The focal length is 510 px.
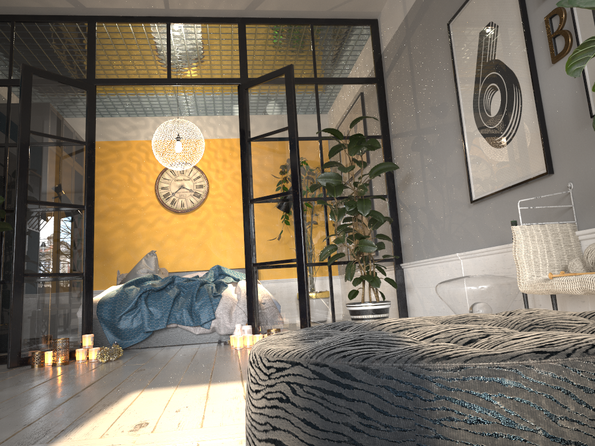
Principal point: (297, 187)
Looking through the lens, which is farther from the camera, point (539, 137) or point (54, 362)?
point (54, 362)

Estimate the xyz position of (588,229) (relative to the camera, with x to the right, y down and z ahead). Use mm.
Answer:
(1267, 179, 2236)

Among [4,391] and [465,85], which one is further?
[465,85]

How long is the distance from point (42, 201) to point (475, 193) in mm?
3194

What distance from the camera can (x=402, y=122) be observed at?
4.48m

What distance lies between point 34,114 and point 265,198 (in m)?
1.95

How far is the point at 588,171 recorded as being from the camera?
2.22m

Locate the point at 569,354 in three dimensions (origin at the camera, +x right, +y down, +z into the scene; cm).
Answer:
(27, 17, 52)

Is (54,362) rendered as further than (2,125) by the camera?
No

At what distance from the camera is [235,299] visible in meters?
4.80

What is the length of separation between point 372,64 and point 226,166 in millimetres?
3024

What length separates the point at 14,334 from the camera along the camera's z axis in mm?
3668

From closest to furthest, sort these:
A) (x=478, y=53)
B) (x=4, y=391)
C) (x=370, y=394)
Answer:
(x=370, y=394)
(x=4, y=391)
(x=478, y=53)

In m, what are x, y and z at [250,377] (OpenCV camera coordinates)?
(-0.07, 0.28, 0.76)

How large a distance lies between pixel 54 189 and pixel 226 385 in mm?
2488

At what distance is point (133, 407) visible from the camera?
80.5 inches

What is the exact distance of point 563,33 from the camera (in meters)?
2.33

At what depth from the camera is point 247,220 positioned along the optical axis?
14.7ft

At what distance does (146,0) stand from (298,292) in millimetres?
2844

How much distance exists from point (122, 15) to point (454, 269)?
3.64m

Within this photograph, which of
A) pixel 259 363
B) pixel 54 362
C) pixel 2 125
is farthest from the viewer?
pixel 2 125

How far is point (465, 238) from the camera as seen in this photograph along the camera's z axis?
11.1ft

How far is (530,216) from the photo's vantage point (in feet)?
8.72
